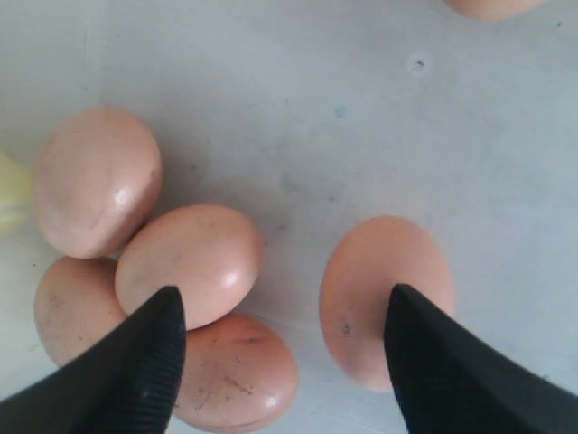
[request] For the gripper to line up with the egg at pixel (388, 250), what vertical move in the end effector's frame is needed? Answer in a sentence.
[reply] In the wrist view, the vertical jog that puts the tool tip in line with the egg at pixel (388, 250) is 1.2 cm up.
[request] how far do I still have to push forward to be even with the egg at pixel (388, 250)
Answer in a sentence.
[reply] The gripper's remaining advance to be level with the egg at pixel (388, 250) is 1.5 cm.
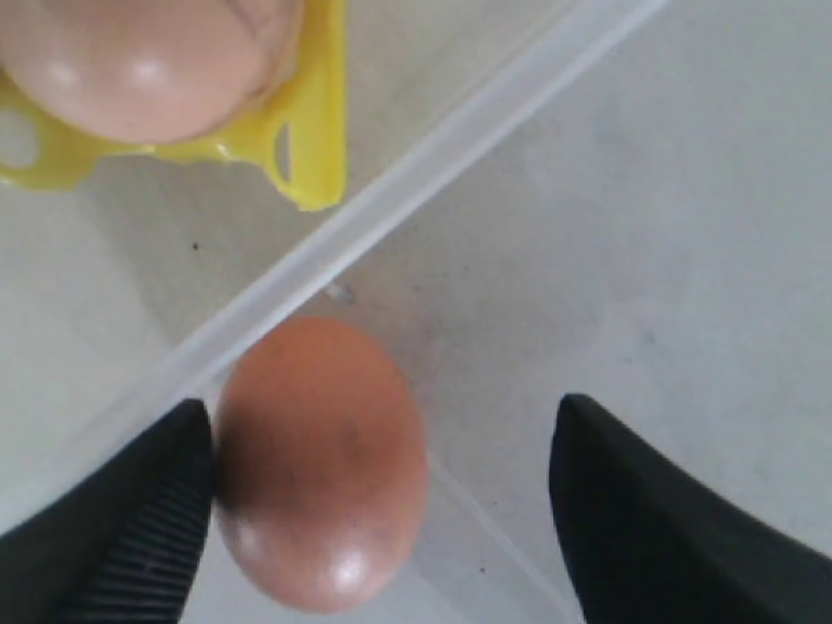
[request] For the gripper to line up with the yellow tray at pixel (307, 110), what vertical move in the end effector's frame is needed? Answer in a sentence.
[reply] In the wrist view, the vertical jog that puts the tool tip in line with the yellow tray at pixel (307, 110) is 5.7 cm up.
[request] how far do I still have to push forward to be even with the yellow tray at pixel (307, 110)
Answer in a sentence.
[reply] The gripper's remaining advance to be level with the yellow tray at pixel (307, 110) is 0.8 cm.
